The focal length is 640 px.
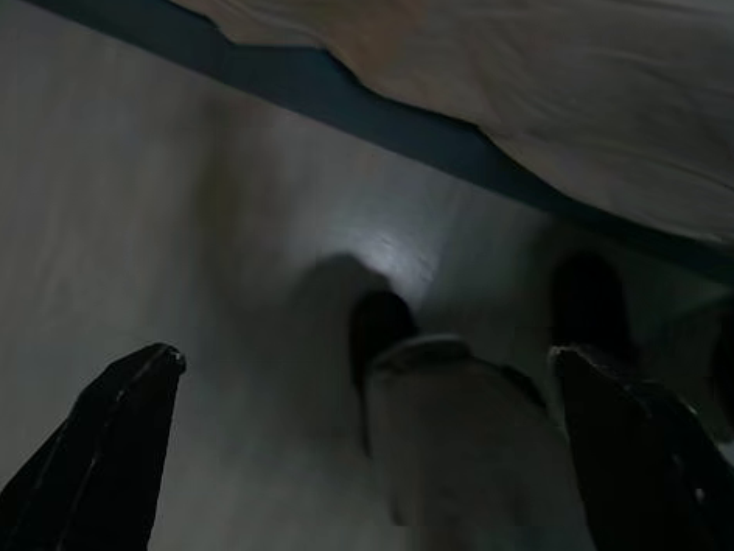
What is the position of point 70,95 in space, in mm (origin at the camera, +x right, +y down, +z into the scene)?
(-292, -177, 608)

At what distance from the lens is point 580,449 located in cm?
10.2

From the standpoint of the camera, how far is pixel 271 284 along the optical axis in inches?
24.75

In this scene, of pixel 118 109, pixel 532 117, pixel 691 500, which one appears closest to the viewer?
pixel 691 500

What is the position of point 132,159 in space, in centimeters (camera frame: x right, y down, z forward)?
(-23.1, -11.5, 61.4)

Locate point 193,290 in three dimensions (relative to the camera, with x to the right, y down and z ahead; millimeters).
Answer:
(-174, 15, 625)

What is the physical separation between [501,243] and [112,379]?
57.5 centimetres

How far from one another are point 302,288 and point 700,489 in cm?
56.6

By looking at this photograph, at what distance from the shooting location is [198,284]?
62.6 centimetres

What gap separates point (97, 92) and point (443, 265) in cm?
38.1

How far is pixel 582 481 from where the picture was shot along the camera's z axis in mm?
100

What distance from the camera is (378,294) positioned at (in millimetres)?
629

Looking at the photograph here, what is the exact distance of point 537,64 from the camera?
27.1 centimetres

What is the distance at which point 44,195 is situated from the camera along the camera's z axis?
611 mm

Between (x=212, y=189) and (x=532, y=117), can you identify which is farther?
(x=212, y=189)

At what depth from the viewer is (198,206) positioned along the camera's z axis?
0.621 metres

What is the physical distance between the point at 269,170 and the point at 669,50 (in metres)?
0.438

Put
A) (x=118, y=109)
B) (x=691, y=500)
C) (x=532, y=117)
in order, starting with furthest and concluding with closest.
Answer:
(x=118, y=109) → (x=532, y=117) → (x=691, y=500)

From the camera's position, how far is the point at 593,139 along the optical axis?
1.030 ft

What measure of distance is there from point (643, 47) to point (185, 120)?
1.553 feet

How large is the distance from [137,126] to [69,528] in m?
0.607

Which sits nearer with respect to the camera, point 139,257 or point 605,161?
point 605,161

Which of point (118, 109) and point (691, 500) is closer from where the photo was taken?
point (691, 500)
